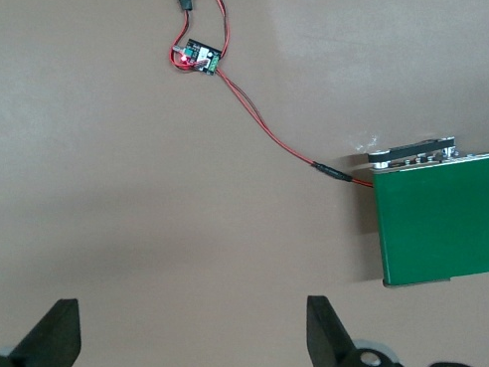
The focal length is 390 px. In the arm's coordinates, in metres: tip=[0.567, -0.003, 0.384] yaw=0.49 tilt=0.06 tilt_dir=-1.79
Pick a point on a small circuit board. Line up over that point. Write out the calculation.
Small circuit board: pixel (198, 52)
Spot straight below the gripper: (223, 167)
Gap right in the image ≈ -0.031 m
Gap up in the image ≈ 0.161 m
Image right, in the arm's axes = (cos(yaw), sin(yaw)) = (cos(0.49), sin(0.49)) = (0.882, 0.471)
Image up, in the arm's axes = (-sin(yaw), cos(yaw)) = (-0.471, 0.882)
Move = gap right × image right + gap up × image up = -0.031 × (0.882, 0.471) + 0.161 × (-0.471, 0.882) = (-0.103, 0.127) m
Goal = tip + move = (0.567, -0.003) + (-0.103, 0.127) = (0.464, 0.124) m
Distance to move = √((-0.103)² + 0.127²) = 0.164 m
Lined up already (within 0.02 m)? 0.164 ≥ 0.02, so no
